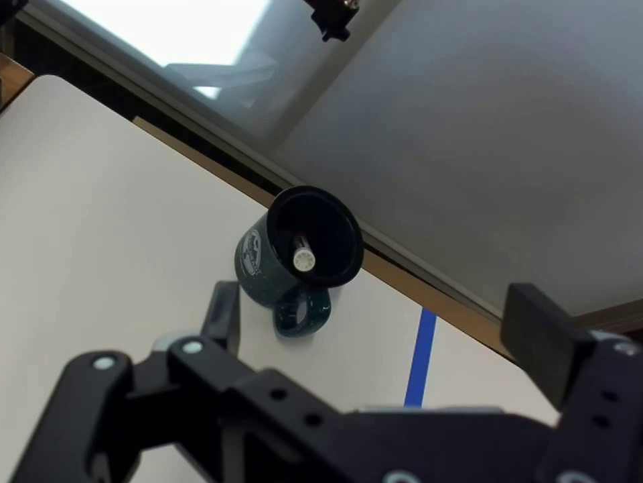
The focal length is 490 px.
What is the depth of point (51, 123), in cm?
47.0
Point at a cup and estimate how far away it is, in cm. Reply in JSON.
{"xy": [299, 250], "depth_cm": 42.2}
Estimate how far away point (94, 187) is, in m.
0.467
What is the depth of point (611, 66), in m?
0.980
